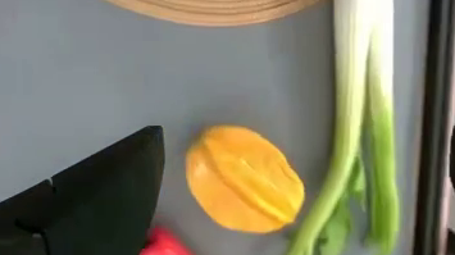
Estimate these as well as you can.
(1) Do you have the leek in sight? Answer yes or no.
Solution: yes
